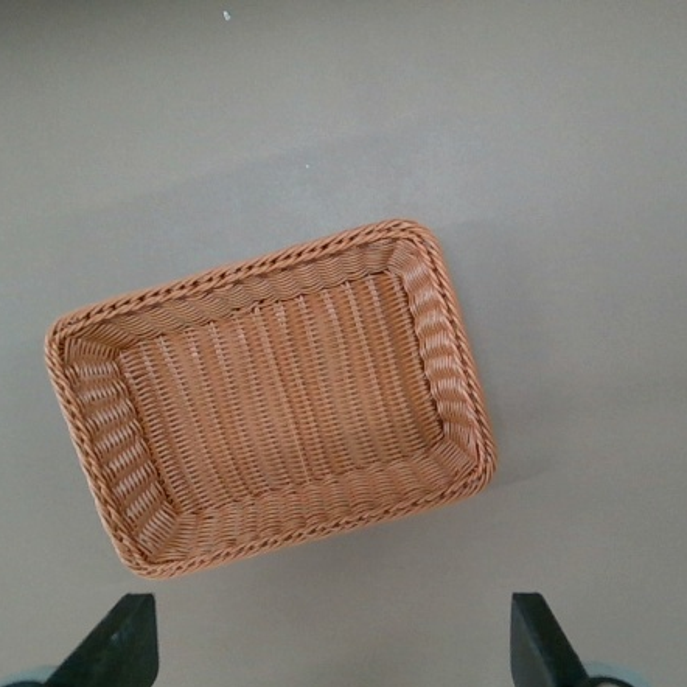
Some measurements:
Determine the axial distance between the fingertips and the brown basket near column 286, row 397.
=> 399 mm forward.
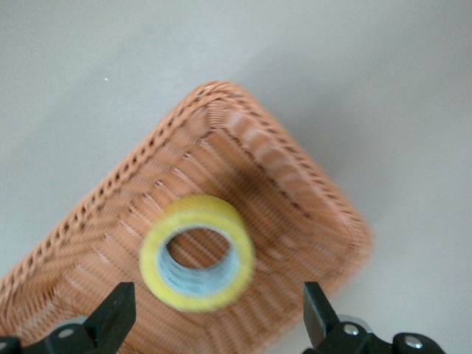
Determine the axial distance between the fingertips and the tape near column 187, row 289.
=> 127 mm forward.
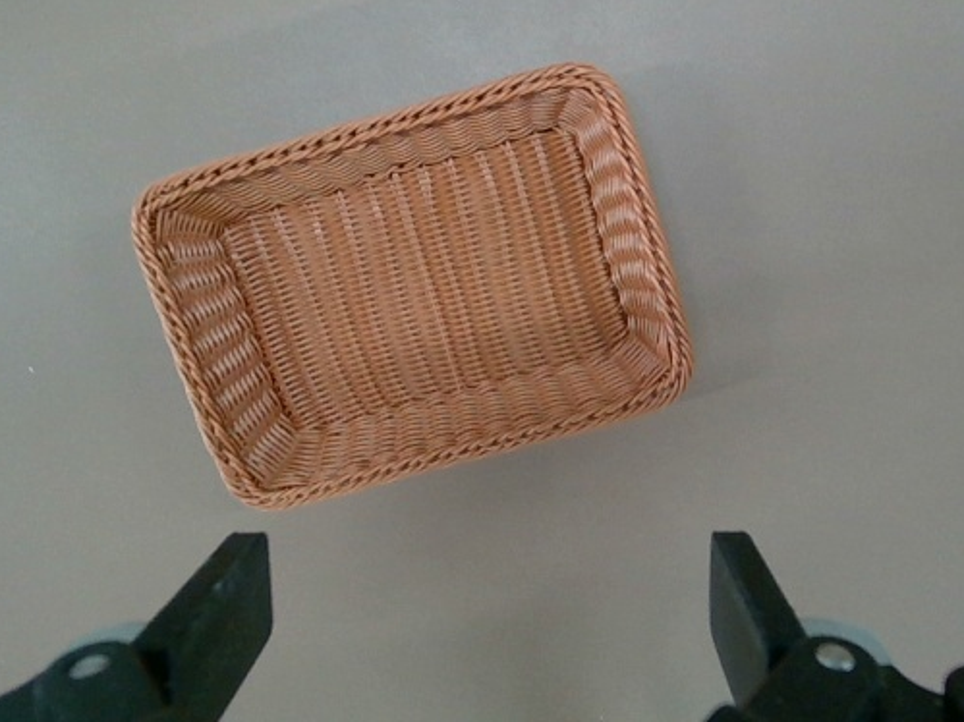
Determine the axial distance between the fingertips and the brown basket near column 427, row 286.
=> 399 mm forward.
